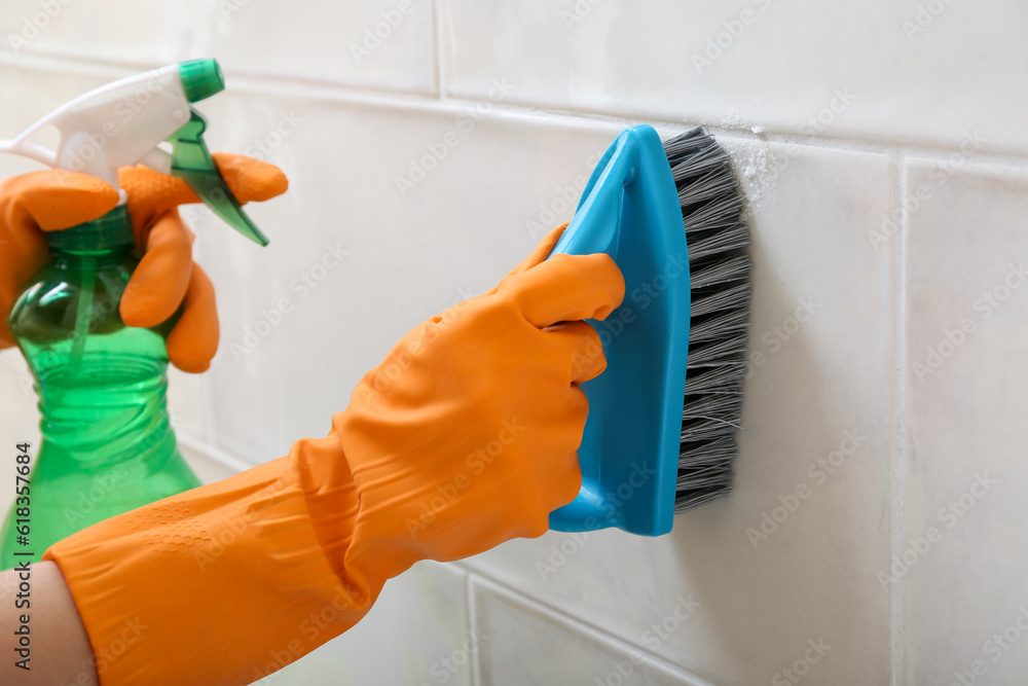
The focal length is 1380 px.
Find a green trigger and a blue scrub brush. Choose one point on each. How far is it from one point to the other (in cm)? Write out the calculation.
Green trigger: pixel (208, 177), depth ≈ 53.2 cm
Blue scrub brush: pixel (661, 332), depth ≈ 46.4 cm
Difference across the image ≈ 17.8 cm
Depth difference = 53.2 - 46.4 = 6.8 cm
Straight-line distance = √(difference across the image² + depth difference²) = √(17.8² + 6.8²) = 19.1 cm
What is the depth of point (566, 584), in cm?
58.7
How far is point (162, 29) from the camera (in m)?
0.739
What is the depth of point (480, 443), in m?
0.424
